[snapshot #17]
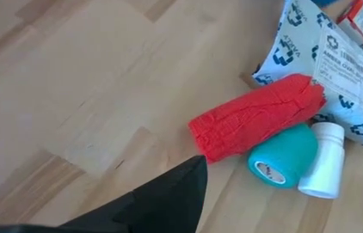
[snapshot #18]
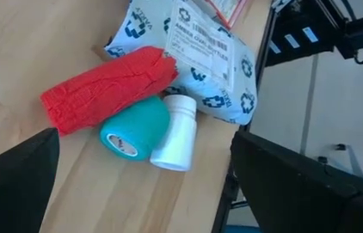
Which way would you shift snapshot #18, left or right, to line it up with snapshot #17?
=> right
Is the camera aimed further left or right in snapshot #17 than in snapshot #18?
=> left
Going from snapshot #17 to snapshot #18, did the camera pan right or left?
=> right
